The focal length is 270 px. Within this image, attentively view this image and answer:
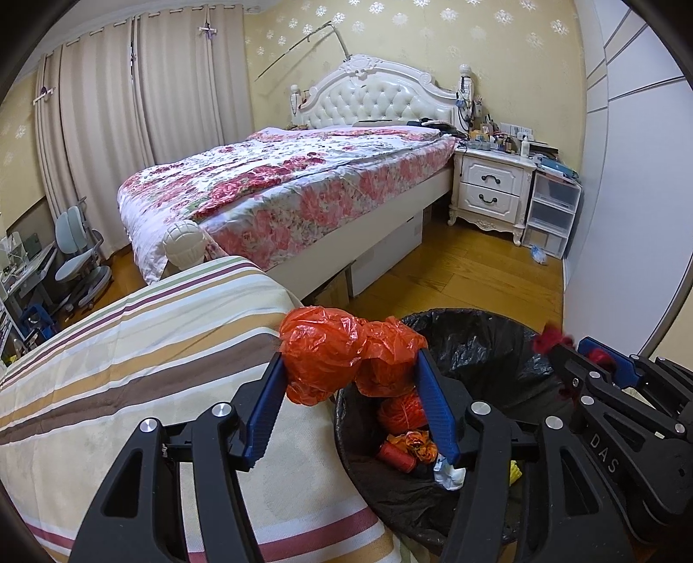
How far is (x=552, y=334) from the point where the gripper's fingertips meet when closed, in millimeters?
133

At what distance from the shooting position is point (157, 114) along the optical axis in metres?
1.639

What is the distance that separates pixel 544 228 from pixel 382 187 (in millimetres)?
1155

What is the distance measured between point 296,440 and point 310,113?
2880 mm

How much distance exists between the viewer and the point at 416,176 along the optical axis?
1156 millimetres

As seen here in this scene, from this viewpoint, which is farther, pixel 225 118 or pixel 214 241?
pixel 225 118

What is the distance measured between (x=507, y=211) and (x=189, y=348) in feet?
5.690

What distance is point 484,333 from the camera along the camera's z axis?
0.298 m

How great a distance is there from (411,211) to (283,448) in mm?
1279

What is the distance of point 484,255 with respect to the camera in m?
1.419

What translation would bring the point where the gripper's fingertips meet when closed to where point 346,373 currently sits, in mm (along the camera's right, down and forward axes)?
(-1, -2, -28)

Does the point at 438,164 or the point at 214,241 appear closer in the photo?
the point at 214,241

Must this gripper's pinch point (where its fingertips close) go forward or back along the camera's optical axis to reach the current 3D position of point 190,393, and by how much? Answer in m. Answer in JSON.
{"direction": "forward", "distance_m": 0.033}

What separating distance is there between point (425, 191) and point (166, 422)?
56.99 inches

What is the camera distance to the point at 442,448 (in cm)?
6.7

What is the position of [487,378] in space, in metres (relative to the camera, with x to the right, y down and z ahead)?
(0.172, 0.109, 0.289)

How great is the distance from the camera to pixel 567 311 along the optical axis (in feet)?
3.027

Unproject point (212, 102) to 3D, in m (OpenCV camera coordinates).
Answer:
(-1.492, -2.042, 2.037)

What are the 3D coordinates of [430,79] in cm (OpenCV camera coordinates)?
(61.1, -161.0, 146.7)

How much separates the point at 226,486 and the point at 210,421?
1.02 inches

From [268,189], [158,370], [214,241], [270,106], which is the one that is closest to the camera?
[158,370]

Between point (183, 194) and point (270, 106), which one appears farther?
point (270, 106)

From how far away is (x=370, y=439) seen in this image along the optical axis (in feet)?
0.839

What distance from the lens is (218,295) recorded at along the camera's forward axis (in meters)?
0.259

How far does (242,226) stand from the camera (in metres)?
0.574

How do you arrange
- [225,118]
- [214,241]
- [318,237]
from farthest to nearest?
[225,118] → [318,237] → [214,241]

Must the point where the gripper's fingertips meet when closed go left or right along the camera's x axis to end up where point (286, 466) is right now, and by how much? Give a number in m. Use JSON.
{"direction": "left", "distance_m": 0.036}
